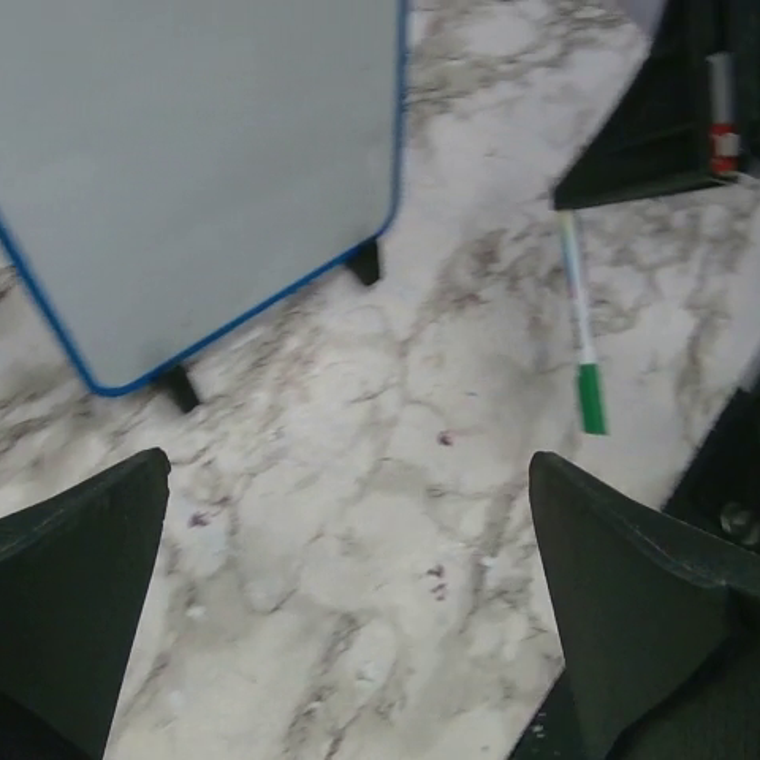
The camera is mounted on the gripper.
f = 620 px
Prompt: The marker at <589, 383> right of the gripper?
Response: Yes

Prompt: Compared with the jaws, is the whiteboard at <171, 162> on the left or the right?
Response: Left

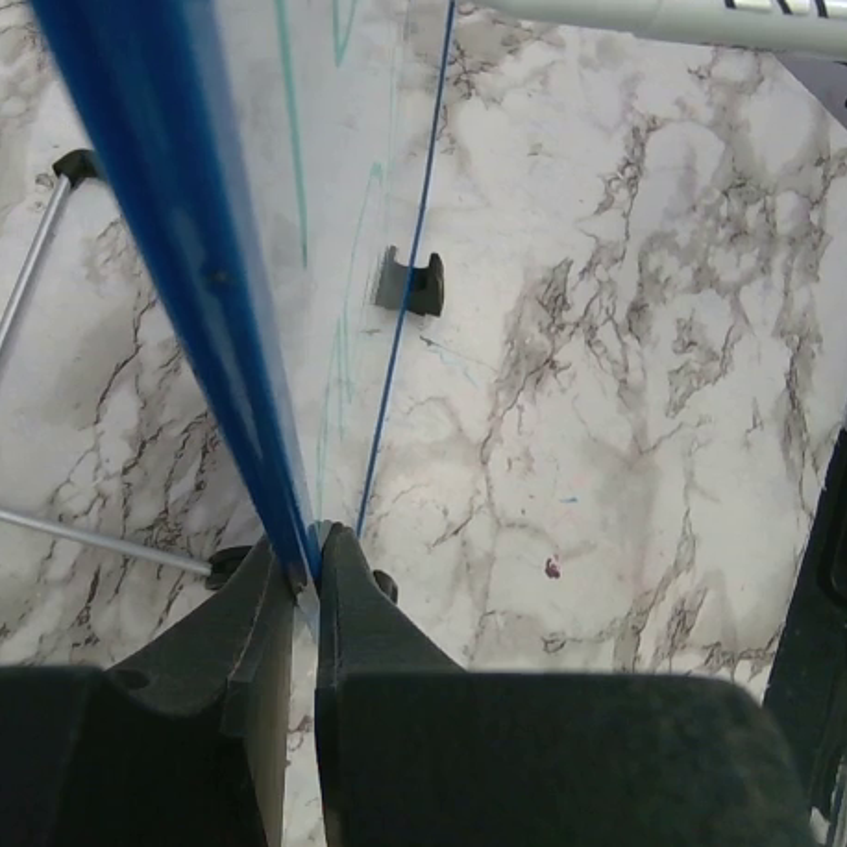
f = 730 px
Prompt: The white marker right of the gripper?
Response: Yes

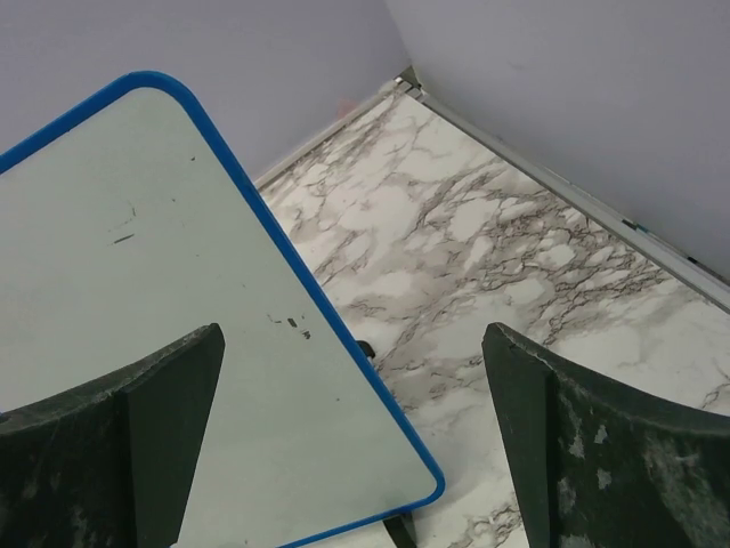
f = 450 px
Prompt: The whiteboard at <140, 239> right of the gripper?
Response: No

